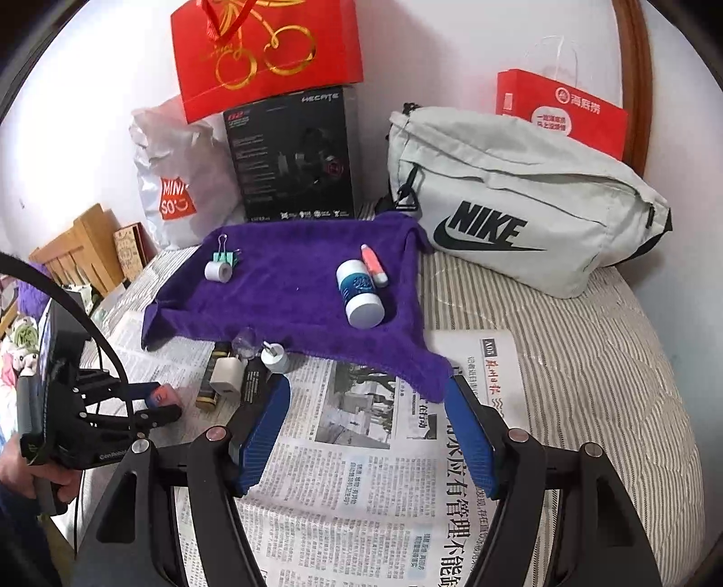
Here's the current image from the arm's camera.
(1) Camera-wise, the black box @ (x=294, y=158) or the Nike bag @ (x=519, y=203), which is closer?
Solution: the Nike bag
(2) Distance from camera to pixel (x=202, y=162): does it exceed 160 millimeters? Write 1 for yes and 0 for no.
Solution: 1
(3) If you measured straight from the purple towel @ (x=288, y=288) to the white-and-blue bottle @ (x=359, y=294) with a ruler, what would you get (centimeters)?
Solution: 11.3 centimeters
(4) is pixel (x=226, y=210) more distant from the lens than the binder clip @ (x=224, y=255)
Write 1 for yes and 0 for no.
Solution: 1
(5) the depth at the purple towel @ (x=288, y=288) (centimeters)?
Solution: 33.5 centimeters
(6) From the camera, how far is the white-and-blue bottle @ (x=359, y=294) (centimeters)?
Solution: 26.5 centimeters
